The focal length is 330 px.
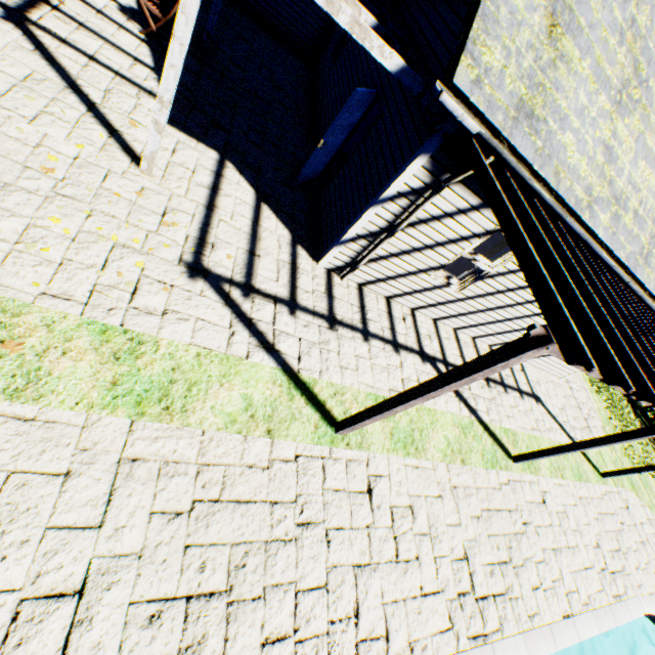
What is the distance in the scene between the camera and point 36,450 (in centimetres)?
282

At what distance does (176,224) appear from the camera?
484cm

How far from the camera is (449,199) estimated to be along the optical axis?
5.24 m

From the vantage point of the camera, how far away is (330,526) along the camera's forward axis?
4.03 m

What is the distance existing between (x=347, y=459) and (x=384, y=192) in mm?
4032

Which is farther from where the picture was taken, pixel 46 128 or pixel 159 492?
pixel 46 128

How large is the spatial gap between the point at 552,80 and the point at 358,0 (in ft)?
9.55

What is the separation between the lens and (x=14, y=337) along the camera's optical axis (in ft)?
10.2

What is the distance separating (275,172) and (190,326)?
446cm

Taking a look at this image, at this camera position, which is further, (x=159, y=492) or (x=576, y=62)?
(x=576, y=62)

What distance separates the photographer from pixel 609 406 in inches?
522

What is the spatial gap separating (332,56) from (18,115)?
9.13 metres

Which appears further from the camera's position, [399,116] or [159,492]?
[399,116]

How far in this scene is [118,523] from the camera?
2904 millimetres

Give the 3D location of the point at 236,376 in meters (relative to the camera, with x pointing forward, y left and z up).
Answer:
(4.26, 1.18, -0.63)

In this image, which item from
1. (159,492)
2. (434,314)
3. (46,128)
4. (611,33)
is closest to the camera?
(159,492)

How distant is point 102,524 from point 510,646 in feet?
18.7

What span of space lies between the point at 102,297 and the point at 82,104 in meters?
3.37

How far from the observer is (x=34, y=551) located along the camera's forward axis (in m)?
2.54

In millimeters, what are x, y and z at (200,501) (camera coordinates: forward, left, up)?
(3348, 1302, -1784)

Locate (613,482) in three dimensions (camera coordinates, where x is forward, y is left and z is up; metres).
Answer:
(9.85, -8.60, -4.66)

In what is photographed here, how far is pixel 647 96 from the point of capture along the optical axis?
5648 millimetres

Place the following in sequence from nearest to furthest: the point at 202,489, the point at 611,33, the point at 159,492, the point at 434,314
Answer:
the point at 159,492
the point at 202,489
the point at 611,33
the point at 434,314
